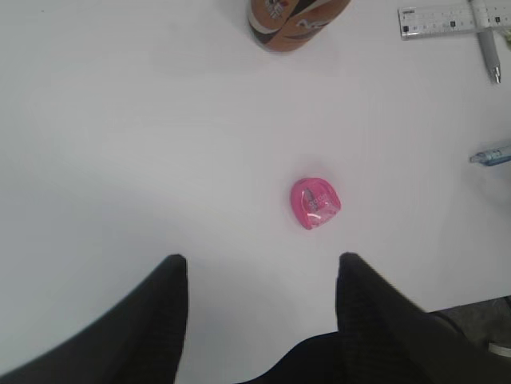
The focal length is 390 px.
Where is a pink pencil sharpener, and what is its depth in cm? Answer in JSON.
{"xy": [315, 204], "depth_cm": 32.3}
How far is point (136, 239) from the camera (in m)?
0.29
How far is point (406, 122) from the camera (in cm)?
36.8
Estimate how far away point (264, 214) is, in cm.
32.6
